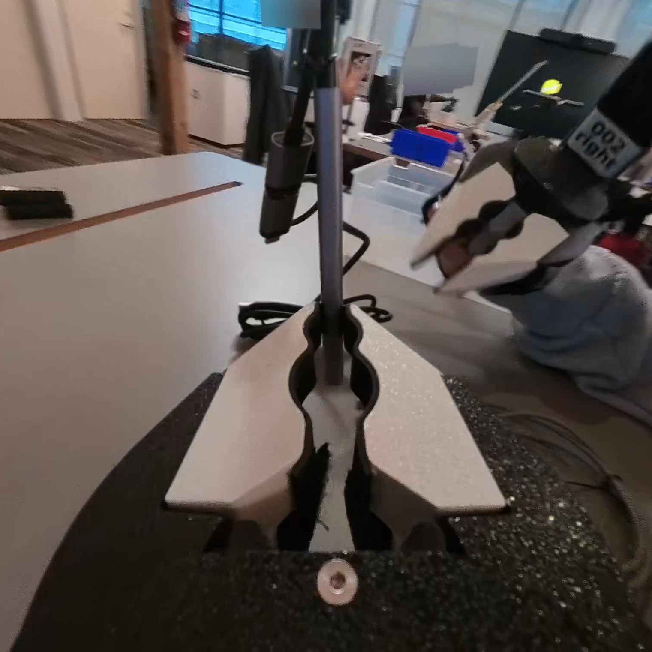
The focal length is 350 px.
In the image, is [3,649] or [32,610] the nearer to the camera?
[32,610]

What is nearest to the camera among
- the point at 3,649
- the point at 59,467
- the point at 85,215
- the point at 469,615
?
the point at 469,615

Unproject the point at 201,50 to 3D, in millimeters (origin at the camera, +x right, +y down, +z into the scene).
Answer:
(-1552, -3423, 4567)

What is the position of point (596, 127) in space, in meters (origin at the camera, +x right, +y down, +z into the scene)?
(0.171, -0.123, 0.221)

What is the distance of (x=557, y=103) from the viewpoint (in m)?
3.860

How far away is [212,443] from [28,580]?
0.428 feet

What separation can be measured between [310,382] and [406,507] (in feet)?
0.169

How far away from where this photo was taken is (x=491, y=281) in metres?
0.196

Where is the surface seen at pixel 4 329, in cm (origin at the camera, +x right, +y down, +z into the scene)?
(-21.7, 0.4, 23.8)

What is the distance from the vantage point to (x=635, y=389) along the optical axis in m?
0.291

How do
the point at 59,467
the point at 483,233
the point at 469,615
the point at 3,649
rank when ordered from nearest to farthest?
the point at 469,615
the point at 3,649
the point at 59,467
the point at 483,233

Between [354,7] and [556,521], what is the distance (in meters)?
6.922

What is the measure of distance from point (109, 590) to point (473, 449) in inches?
2.73

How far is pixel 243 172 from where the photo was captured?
70.1 centimetres

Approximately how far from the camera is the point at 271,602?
4.6cm

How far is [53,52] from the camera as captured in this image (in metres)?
3.370

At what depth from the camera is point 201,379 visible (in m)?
0.236

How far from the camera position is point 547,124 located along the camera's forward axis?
3.986 metres

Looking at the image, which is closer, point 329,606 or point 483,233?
point 329,606

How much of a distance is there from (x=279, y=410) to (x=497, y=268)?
6.35 inches

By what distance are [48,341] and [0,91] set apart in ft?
14.415

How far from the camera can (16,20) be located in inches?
122.54
